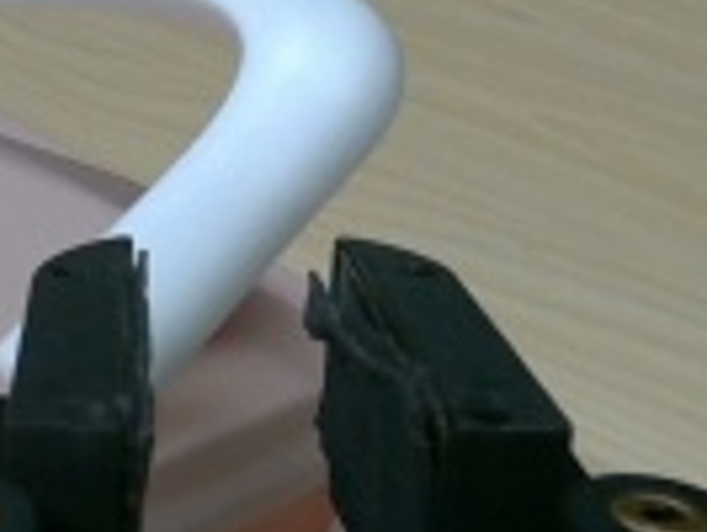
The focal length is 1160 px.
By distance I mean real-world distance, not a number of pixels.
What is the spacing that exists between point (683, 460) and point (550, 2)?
0.237 meters

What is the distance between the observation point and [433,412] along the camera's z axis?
3.14 inches

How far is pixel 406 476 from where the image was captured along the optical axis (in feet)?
0.269

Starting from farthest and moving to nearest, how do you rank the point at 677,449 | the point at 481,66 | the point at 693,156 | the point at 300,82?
the point at 481,66
the point at 693,156
the point at 677,449
the point at 300,82

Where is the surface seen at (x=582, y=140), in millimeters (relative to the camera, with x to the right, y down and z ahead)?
(83, -47, 457)

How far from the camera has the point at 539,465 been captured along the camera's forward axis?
0.256 ft

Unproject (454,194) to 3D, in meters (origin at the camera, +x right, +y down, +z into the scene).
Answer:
(0.035, -0.026, 0.437)

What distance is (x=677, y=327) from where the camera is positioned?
1.287 ft

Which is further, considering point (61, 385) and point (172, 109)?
point (172, 109)

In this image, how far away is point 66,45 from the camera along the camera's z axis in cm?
51.7

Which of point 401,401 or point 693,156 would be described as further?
point 693,156

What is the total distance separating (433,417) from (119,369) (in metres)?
0.022

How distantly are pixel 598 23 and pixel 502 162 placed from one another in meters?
0.098

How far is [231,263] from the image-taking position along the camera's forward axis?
5.02 inches

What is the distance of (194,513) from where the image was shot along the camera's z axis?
0.152 meters

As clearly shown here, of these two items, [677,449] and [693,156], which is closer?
[677,449]

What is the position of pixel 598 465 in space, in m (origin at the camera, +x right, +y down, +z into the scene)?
(0.069, 0.058, 0.355)

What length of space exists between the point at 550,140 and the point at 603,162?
0.022 m

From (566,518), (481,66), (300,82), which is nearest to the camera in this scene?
(566,518)

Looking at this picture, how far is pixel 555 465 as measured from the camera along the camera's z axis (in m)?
0.078

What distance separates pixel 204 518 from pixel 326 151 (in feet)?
0.169

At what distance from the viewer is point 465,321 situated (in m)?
0.092
